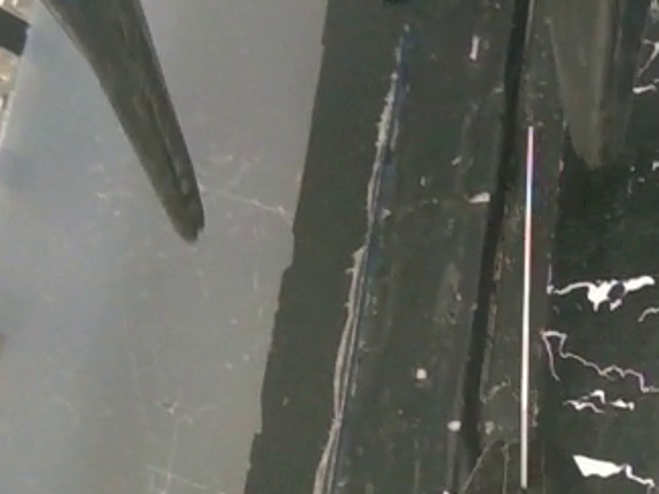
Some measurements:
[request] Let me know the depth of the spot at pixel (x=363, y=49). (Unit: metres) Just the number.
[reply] 0.460
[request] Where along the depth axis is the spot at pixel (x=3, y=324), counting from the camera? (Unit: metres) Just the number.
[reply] 0.658
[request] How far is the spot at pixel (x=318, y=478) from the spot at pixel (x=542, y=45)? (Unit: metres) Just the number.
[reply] 0.206
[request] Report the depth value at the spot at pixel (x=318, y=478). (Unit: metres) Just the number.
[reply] 0.373
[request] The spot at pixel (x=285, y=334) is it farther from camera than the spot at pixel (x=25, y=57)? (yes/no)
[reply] no
